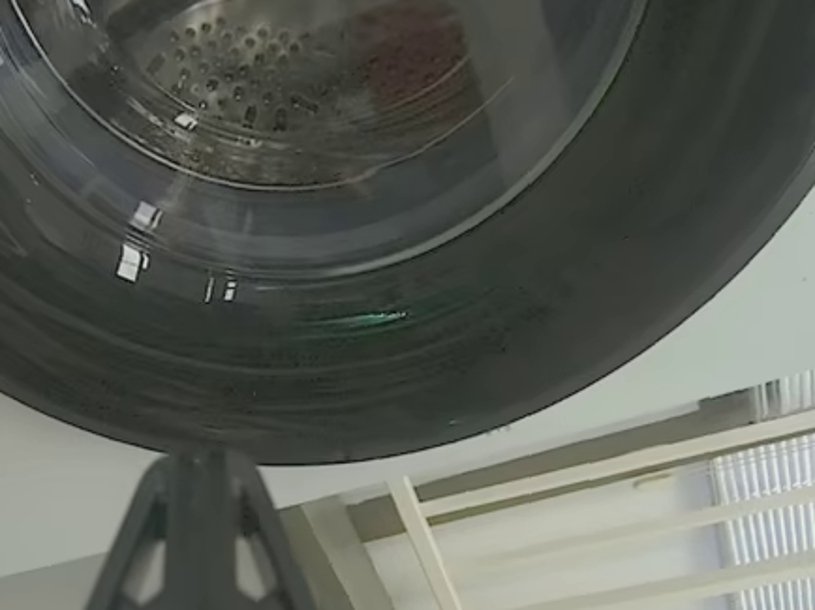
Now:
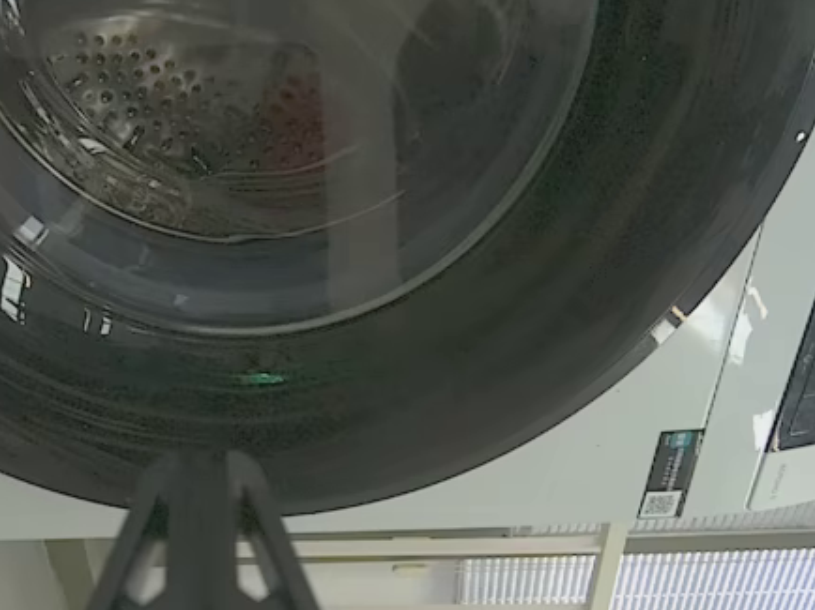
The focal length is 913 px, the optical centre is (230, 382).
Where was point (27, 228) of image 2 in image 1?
[140, 213]
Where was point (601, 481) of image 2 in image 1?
out of view
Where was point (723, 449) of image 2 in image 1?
out of view
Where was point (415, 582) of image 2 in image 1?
[663, 494]
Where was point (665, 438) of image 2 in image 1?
out of view
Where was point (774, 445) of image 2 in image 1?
out of view
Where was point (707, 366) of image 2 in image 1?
out of view
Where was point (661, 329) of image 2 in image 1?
out of view
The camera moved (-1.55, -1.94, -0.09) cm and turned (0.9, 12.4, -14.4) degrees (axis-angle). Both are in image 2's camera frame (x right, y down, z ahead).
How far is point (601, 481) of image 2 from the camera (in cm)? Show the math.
Match in image 1: out of view, so can't triangulate
Depth ~ 52.9 cm
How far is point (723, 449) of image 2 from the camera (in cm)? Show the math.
Match in image 1: out of view, so can't triangulate
Depth ~ 52.1 cm
